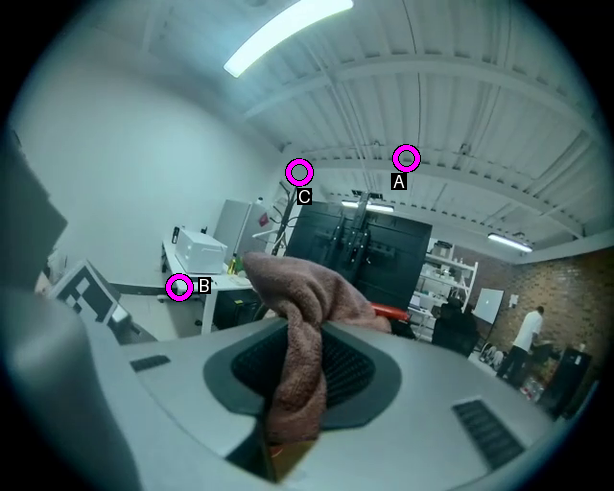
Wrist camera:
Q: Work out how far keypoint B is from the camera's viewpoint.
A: 71 cm.
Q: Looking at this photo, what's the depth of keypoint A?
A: 174 cm.
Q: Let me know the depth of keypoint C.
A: 266 cm.
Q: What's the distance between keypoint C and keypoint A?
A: 188 cm.
